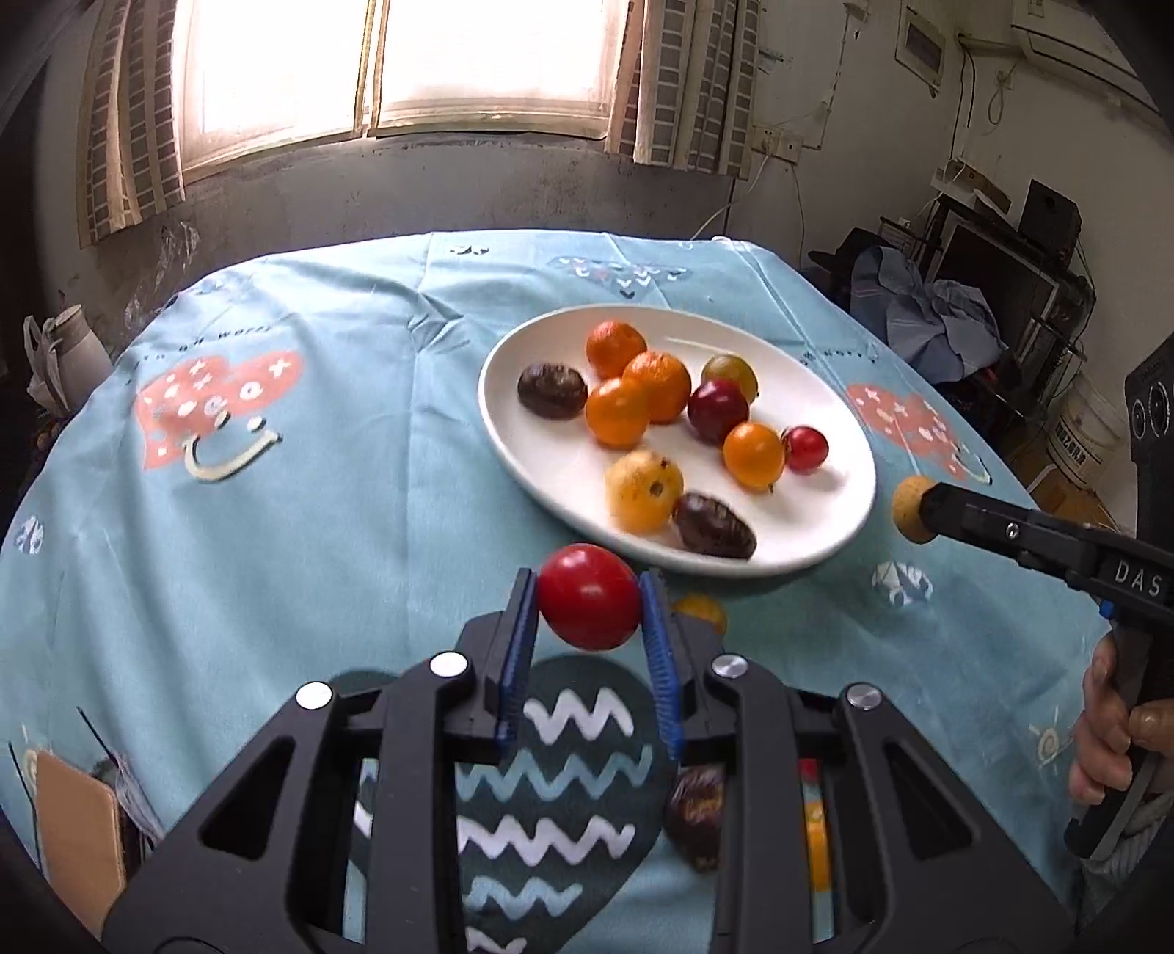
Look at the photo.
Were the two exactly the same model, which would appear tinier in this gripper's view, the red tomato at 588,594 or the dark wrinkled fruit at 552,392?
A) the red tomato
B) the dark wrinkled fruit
B) the dark wrinkled fruit
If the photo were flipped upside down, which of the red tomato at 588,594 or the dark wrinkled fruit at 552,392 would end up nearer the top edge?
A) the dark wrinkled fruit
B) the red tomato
B) the red tomato
